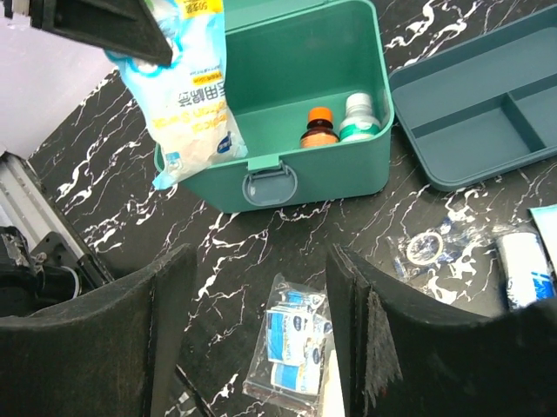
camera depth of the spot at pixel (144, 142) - 50.3 centimeters
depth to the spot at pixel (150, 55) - 23.7 centimeters
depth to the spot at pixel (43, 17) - 18.5 centimeters
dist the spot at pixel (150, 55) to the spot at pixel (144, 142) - 28.8 centimeters
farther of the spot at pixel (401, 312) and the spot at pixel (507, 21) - The spot at pixel (507, 21)
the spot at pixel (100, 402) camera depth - 6.9 centimeters
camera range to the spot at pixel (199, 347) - 37.3 centimeters
